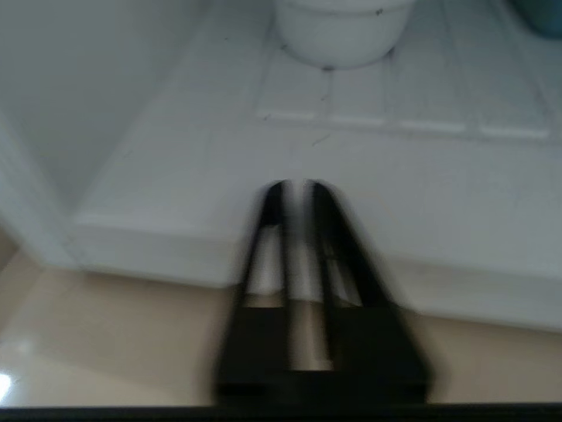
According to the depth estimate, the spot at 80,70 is 131 millimeters from the camera.
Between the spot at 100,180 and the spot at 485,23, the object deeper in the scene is the spot at 485,23.
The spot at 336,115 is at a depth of 164 millimeters.
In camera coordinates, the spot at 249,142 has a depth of 154 millimeters.
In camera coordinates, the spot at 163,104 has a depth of 172 millimeters.
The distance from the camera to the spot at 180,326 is 150 millimeters.
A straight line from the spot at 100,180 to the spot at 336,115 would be 100 millimeters long.
